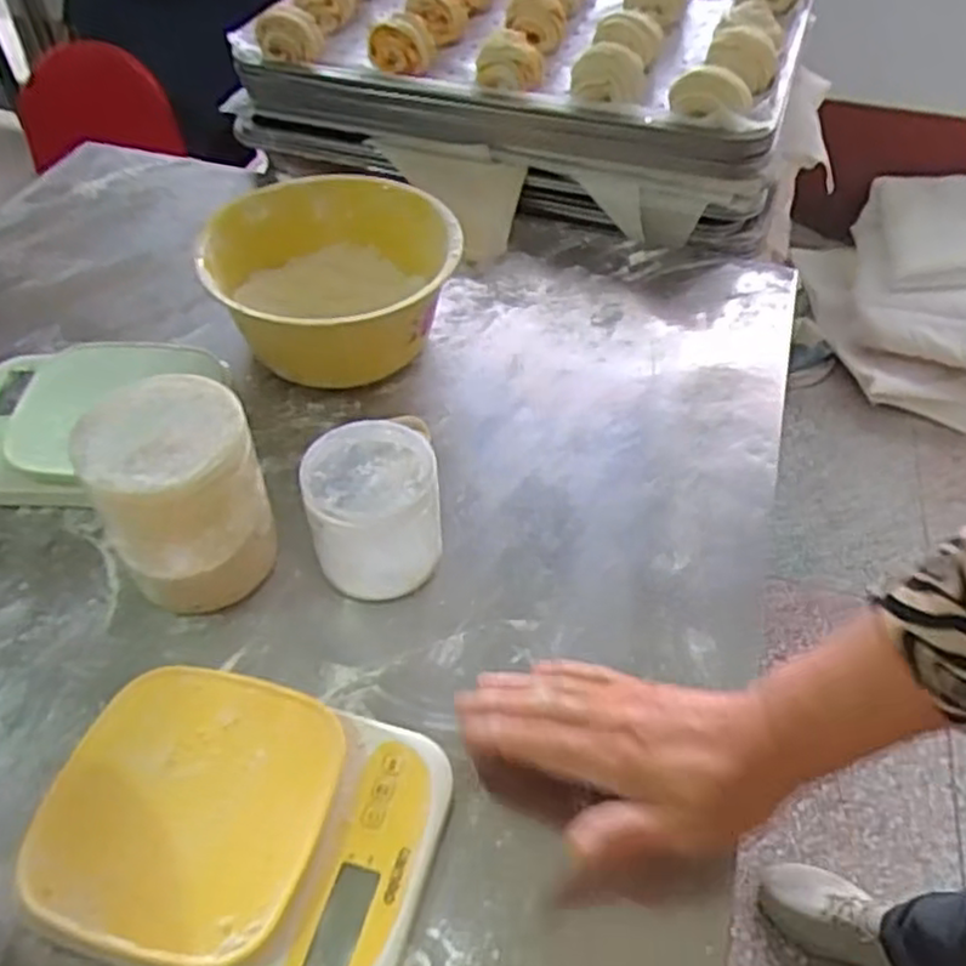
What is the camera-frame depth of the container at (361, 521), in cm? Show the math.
Edges: (370, 420), (370, 601)
True span parallel to the image plane: about 11.9 cm
Span in pixels = 601 - 420 = 181 px
Focal length: about 840 px
Depth = focal length * true span / span in pixels = 840 * 11.9 / 181 = 55.2 cm
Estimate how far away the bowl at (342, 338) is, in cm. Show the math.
Edges: (195, 258), (461, 258)
True span parallel to the image plane: about 22.2 cm
Span in pixels = 461 - 195 = 266 px
Depth = focal length * true span / span in pixels = 840 * 22.2 / 266 = 70.1 cm
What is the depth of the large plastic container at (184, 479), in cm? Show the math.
Edges: (139, 380), (217, 610)
True span parallel to the image plane: about 15.4 cm
Span in pixels = sqrt((217 - 139)^2 + (610 - 380)^2) = 243 px
Depth = focal length * true span / span in pixels = 840 * 15.4 / 243 = 53.2 cm
